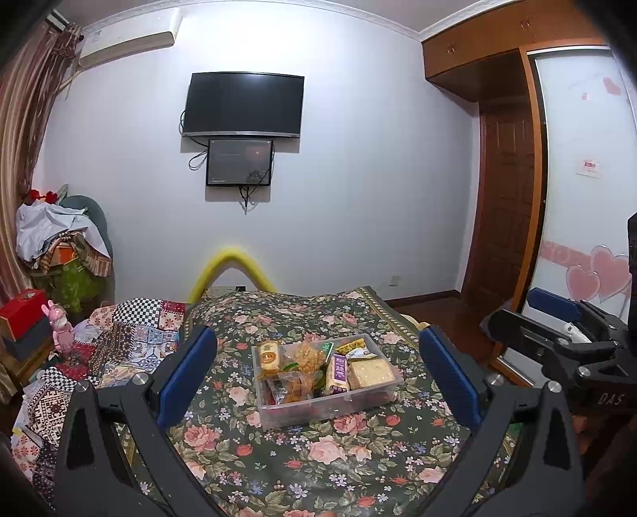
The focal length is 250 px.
Which of the two, point (367, 73) or the purple-labelled bar at (337, 374), is further from the camera? Format: JSON -> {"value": "point (367, 73)"}
How far off is the yellow foam arch at (231, 255) from whoever took this picture (millimetres)? No need to be exact. Format: JSON -> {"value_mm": 1489}
Could you estimate how far the patchwork quilt at (131, 339) is from the camera (millimetres)? No need to be exact. Format: JSON -> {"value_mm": 707}
Pick the farther one: point (490, 116) or the round-printed biscuit pack at (270, 357). Format: JSON -> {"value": "point (490, 116)"}
Measure the straight-line distance from the round-printed biscuit pack at (270, 357) to the pale square cracker pack at (372, 372). In millimetres, please. No need to be exact. Format: JSON -> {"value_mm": 181}
does the pale square cracker pack at (372, 372) exceed 600 mm in distance from the camera
Format: JSON -> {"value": false}
Tell me how far it is between the floral bedspread at (318, 448) and the patchwork quilt at (131, 339). In millimetres, please. No need to be exact. Format: JSON -> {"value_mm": 839}
Point (227, 432) or point (513, 331), which one's closer? Format: JSON -> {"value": "point (513, 331)"}
